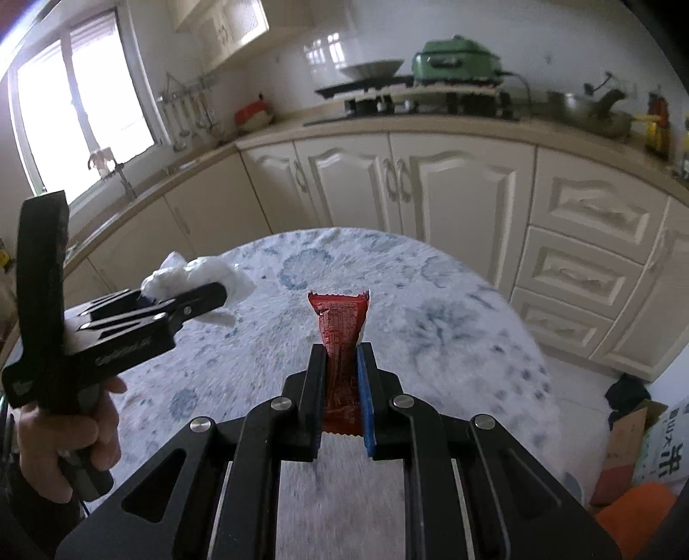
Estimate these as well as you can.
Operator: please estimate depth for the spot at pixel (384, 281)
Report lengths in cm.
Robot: Its depth is about 27.6 centimeters.
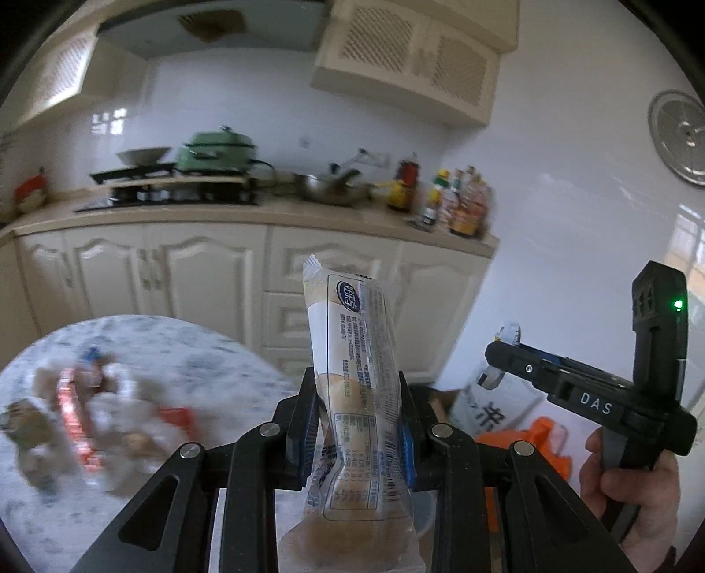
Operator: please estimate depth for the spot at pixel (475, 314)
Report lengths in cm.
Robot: Its depth is about 106.8 centimeters.
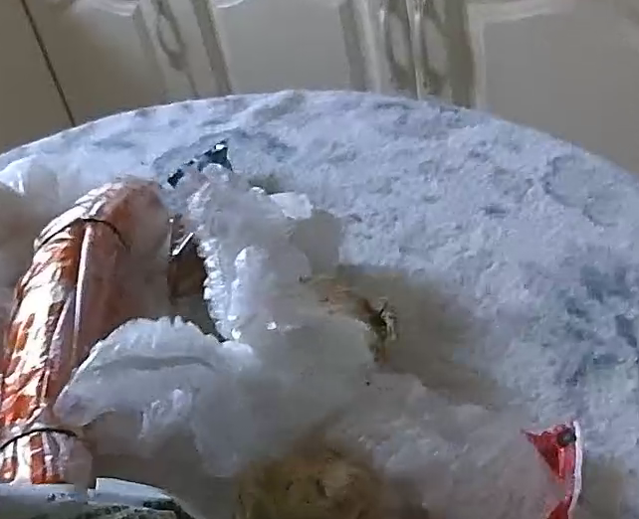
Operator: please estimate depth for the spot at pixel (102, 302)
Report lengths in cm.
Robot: Its depth is about 15.2 centimeters.
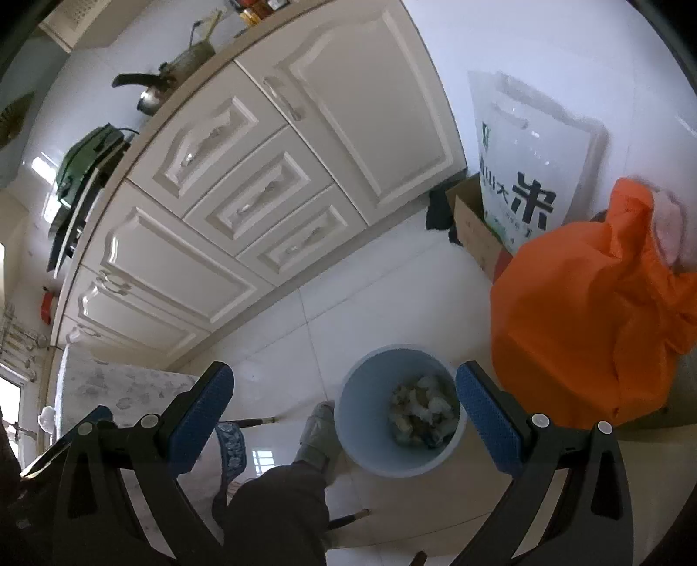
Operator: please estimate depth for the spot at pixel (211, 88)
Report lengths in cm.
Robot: Its depth is about 41.6 centimeters.
